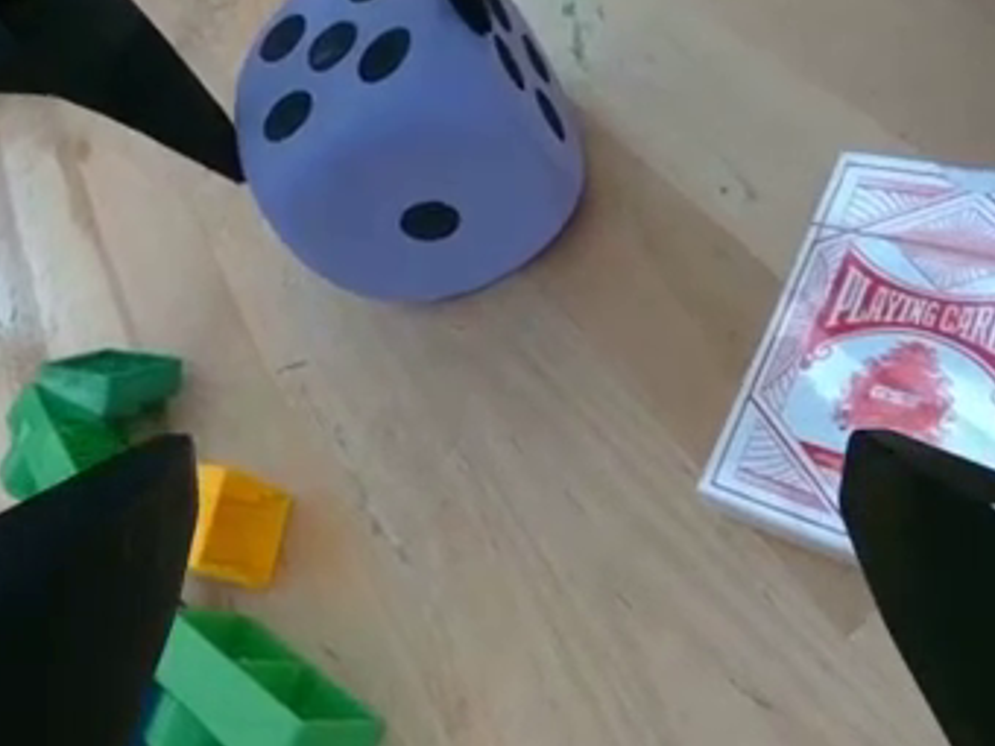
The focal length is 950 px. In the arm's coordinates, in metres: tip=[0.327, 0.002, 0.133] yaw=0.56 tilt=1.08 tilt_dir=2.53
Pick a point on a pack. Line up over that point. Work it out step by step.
Pack: pixel (940, 349)
Spot straight below the gripper: (842, 676)
Error right in the image ~ 0.039 m
Error up in the image ~ 0.056 m
Image right, in the arm's axes = (cos(yaw), sin(yaw)) = (cos(0.56), sin(0.56)) = (0.847, 0.531)
Image up, in the arm's axes = (-sin(yaw), cos(yaw)) = (-0.531, 0.847)
Move = error right * image right + error up * image up = 0.039 * (0.847, 0.531) + 0.056 * (-0.531, 0.847) = (0.003, 0.068) m
Goal = tip + move = (0.327, 0.002) + (0.003, 0.068) = (0.330, 0.070) m
Length of the move = sqrt(0.003**2 + 0.068**2) = 0.068 m
Already lined up (within 0.02 m)? 0.068 >= 0.02, so no
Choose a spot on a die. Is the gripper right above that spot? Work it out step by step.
Die: pixel (414, 121)
Spot straight below the gripper: (842, 676)
Error right in the image ~ -0.054 m
Error up in the image ~ 0.128 m
Image right, in the arm's axes = (cos(yaw), sin(yaw)) = (cos(0.56), sin(0.56)) = (0.847, 0.531)
Image up, in the arm's axes = (-sin(yaw), cos(yaw)) = (-0.531, 0.847)
Move = error right * image right + error up * image up = -0.054 * (0.847, 0.531) + 0.128 * (-0.531, 0.847) = (-0.114, 0.080) m
Goal = tip + move = (0.327, 0.002) + (-0.114, 0.080) = (0.213, 0.082) m
Length of the move = sqrt((-0.114)**2 + 0.080**2) = 0.139 m
Lined up (within 0.02 m)? 0.139 >= 0.02, so no
